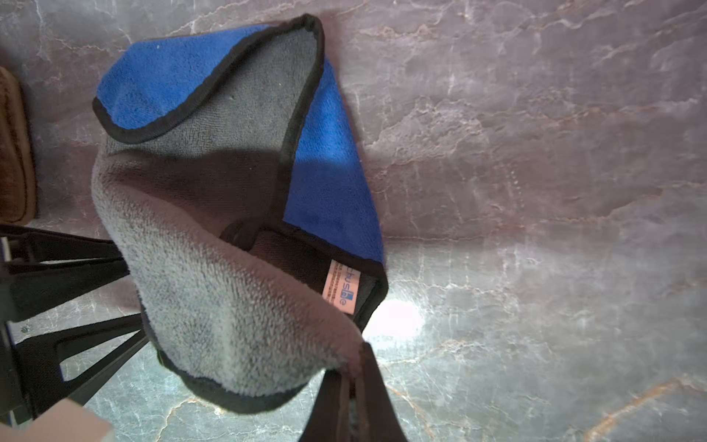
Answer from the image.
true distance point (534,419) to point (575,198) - 0.148 m
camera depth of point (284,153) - 0.177 m
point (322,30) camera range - 0.170 m
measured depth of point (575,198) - 0.162 m
